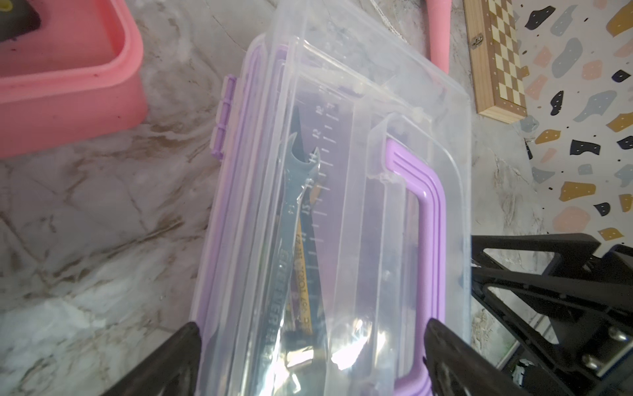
**Does aligning the hand with the pink handle at pixel 405,165 involve moving right?**
Yes

**Camera distance of the pink handle at pixel 405,165, in cm?**
11.7

**Where does the pink handle at pixel 405,165 lie vertically with respect to the gripper's line of approach, according to the wrist camera, in cm? Positive means up.**
5.3

